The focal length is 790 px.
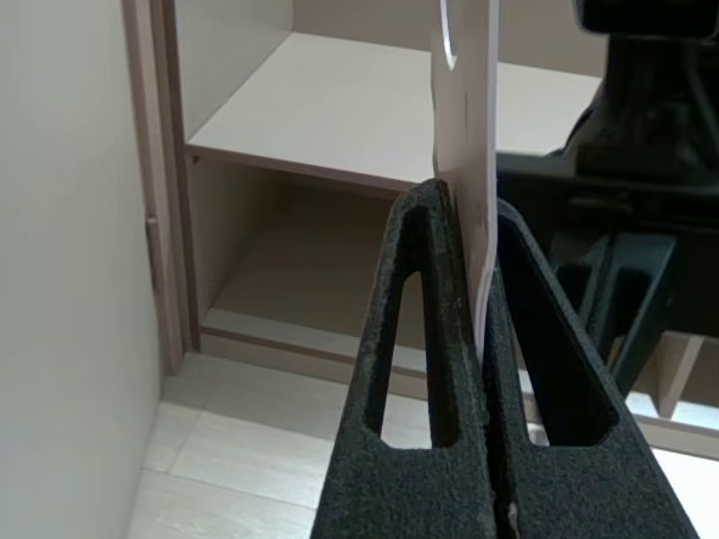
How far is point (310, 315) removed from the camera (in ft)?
4.554

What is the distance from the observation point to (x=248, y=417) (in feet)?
4.244

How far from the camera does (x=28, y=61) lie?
27.79 inches

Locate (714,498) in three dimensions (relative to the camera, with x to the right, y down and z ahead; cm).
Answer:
(52.8, 33.9, 118.1)

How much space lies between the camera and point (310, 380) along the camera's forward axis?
1368 mm

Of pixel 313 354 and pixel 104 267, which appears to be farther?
pixel 313 354

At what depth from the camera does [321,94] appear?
51.86 inches

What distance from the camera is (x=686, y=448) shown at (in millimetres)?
1247

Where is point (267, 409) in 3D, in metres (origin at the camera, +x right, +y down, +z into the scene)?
(-0.149, 0.224, 1.310)

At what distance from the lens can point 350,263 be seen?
150.9 cm

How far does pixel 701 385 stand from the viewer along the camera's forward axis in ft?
4.185

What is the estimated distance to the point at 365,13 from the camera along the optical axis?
4.831 ft

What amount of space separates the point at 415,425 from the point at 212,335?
374mm

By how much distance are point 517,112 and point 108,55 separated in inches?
26.66

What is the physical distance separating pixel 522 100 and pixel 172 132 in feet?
1.964

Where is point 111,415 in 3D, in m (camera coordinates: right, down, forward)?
(-0.309, 0.180, 1.013)

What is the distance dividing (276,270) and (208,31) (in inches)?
18.78

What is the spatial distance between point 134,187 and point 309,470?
49.9cm

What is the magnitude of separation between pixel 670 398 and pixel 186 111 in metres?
0.842

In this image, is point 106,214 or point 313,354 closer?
point 106,214
